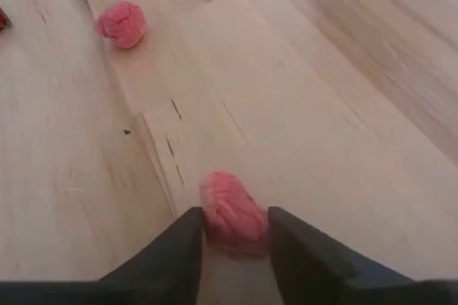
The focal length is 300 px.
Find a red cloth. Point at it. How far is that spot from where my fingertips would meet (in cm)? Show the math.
Where the fingertips would meet: pixel (239, 215), depth ~ 10.9 cm
Red cloth: pixel (238, 223), depth ~ 9.7 cm
Forward = object depth - fingertip depth = 9.7 - 10.9 = -1.2 cm
Right of the fingertips ~ -0.2 cm
Down from the fingertips ~ 0.1 cm
Total distance = sqrt(forward**2 + right**2 + down**2) = sqrt((-1.2)**2 + (-0.2)**2 + 0.1**2) = 1.2 cm
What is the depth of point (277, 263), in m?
0.094
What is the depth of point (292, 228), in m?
0.085
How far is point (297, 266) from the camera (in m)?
0.079
